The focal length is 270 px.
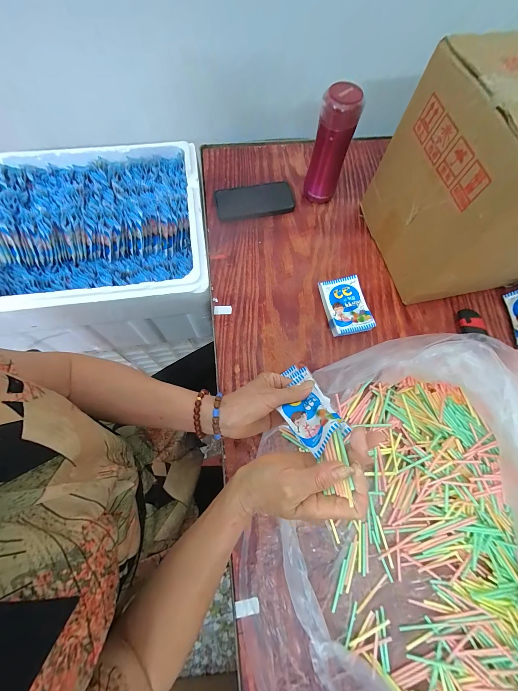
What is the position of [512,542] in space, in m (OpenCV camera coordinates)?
(0.345, 0.269, 0.365)

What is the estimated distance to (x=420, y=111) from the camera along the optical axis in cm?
38.6

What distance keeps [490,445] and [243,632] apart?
42.0 centimetres

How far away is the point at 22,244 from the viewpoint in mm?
593

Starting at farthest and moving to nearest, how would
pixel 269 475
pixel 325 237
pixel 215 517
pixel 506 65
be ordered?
1. pixel 325 237
2. pixel 506 65
3. pixel 215 517
4. pixel 269 475

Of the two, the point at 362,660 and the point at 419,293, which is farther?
the point at 419,293

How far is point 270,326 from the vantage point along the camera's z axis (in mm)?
493

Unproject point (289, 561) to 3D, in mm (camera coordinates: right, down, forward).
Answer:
(41, 294, 363)

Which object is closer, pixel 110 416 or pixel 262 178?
pixel 110 416

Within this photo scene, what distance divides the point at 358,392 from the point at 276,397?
0.184m

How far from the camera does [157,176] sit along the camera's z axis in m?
0.631

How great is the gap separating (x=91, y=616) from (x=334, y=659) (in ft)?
1.034

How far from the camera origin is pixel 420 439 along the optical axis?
0.419m

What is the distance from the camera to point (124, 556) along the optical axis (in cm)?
28.2

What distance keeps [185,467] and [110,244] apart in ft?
1.688

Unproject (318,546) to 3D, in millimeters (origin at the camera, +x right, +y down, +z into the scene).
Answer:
(83, 284, 378)

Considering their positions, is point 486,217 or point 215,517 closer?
point 215,517

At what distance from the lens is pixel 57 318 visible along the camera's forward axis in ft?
1.706

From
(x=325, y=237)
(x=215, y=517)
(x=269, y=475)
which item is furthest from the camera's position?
(x=325, y=237)

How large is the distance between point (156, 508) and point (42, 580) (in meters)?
0.219

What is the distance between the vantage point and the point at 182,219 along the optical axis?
1.957 ft

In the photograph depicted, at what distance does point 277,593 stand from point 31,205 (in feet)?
2.844

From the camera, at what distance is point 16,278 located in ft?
2.040
